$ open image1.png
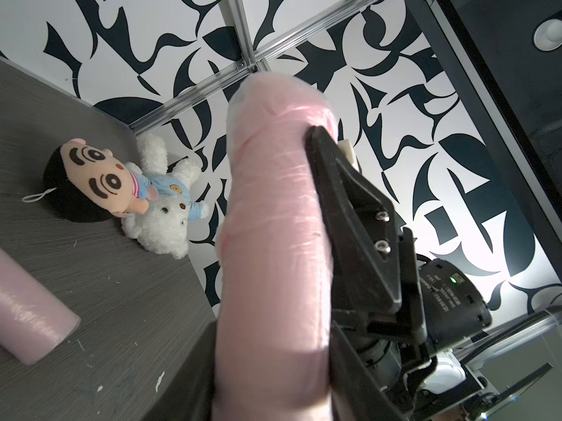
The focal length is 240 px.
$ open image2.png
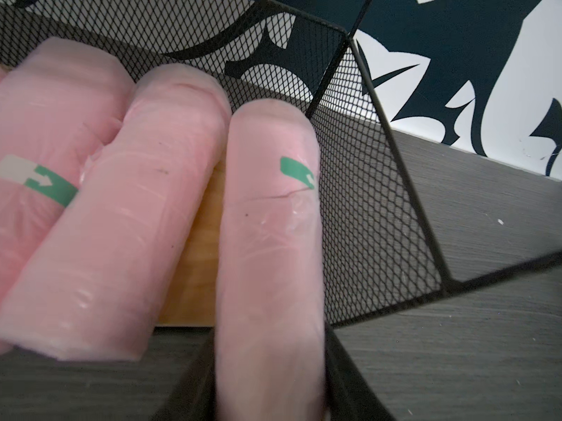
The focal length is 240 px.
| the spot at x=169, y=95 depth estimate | 11.8 cm |
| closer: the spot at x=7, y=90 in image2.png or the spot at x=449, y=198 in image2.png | the spot at x=7, y=90 in image2.png |
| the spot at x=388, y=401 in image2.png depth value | 14.8 cm |
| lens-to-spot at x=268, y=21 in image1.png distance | 64.3 cm |
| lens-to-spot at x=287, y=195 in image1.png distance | 8.7 cm |
